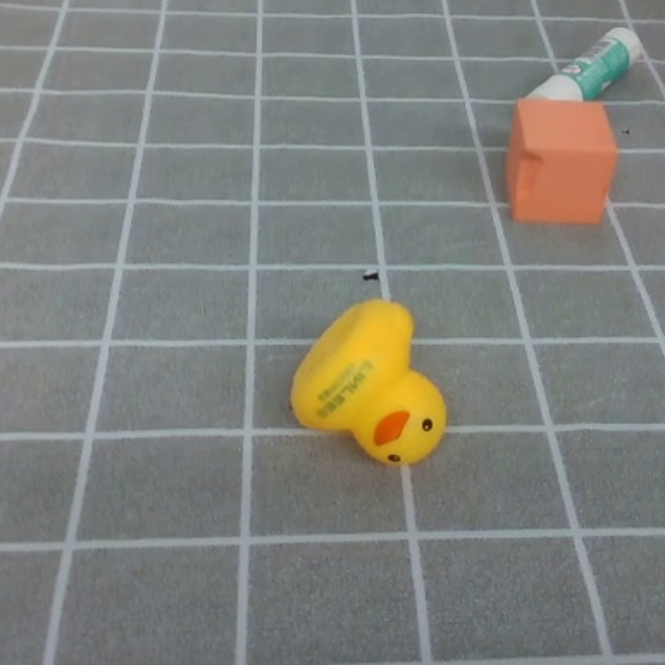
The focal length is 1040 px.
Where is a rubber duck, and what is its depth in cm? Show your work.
Position in the image: (355, 381)
Opposite edges: (312, 347), (445, 408)
Size in pixels = sqrt((445 - 312)^2 + (408 - 347)^2) = 146 px
Actual size ≈ 4.4 cm
Depth = focal length * actual size / size in pixels = 1040 * 4.4 / 146 = 31.3 cm
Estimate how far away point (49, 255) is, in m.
0.37
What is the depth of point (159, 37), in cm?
49.1
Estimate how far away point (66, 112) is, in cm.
43.7
